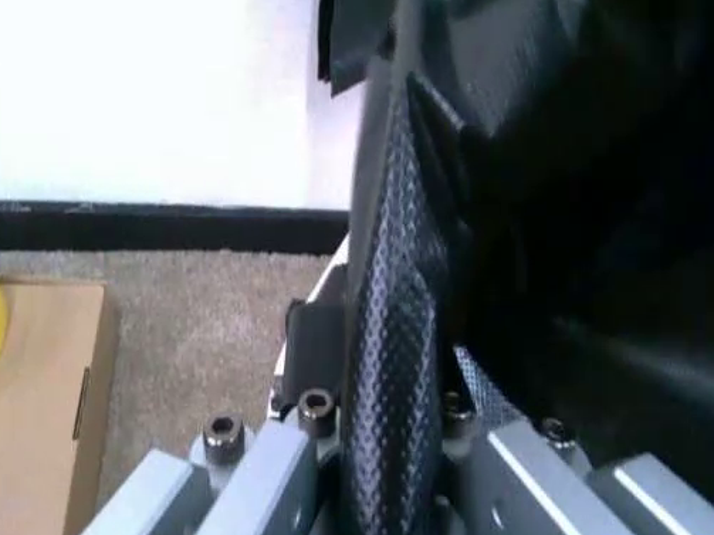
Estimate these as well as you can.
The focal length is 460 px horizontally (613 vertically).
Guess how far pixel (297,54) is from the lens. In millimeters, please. The camera is 403 mm from pixel (297,54).
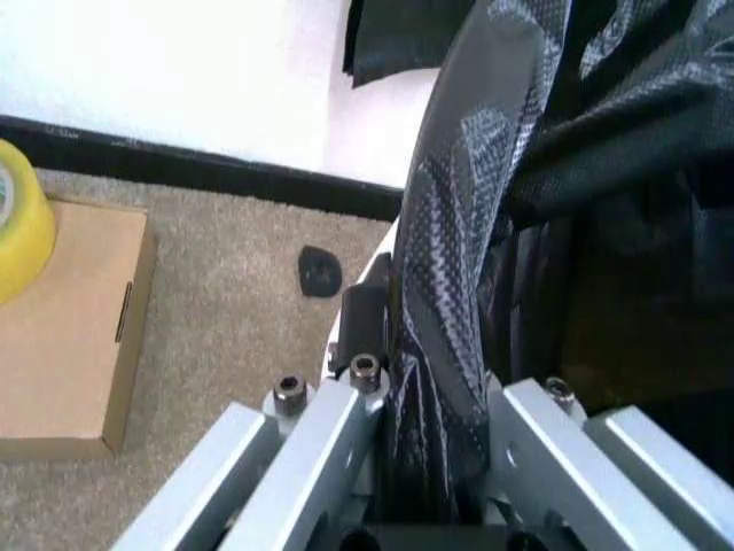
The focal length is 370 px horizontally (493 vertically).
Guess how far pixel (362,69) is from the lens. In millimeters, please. The camera is 339 mm from pixel (362,69).
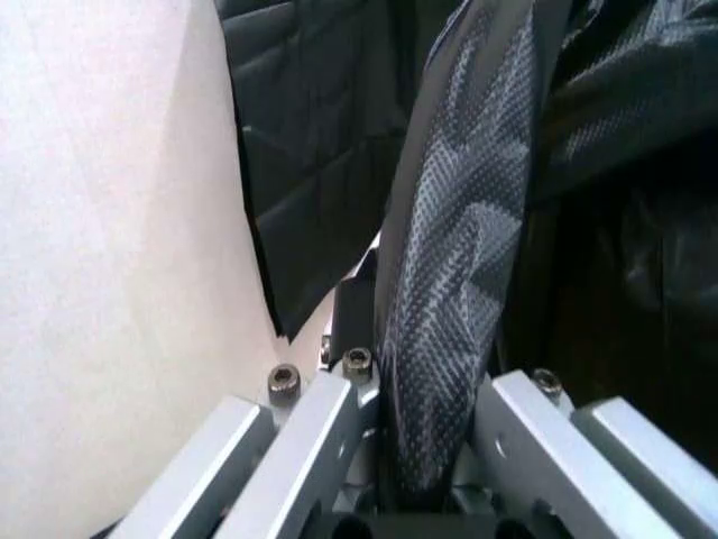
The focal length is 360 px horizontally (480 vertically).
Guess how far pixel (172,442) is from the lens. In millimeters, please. The camera is 439 mm from pixel (172,442).
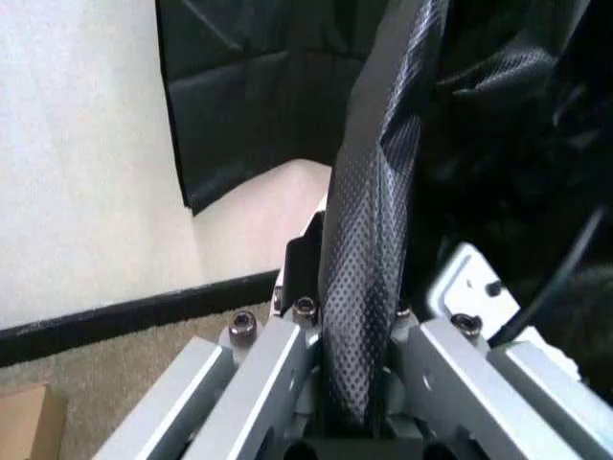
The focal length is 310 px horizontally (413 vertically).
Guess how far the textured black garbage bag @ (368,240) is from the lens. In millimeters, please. The camera is 88 mm from the textured black garbage bag @ (368,240).
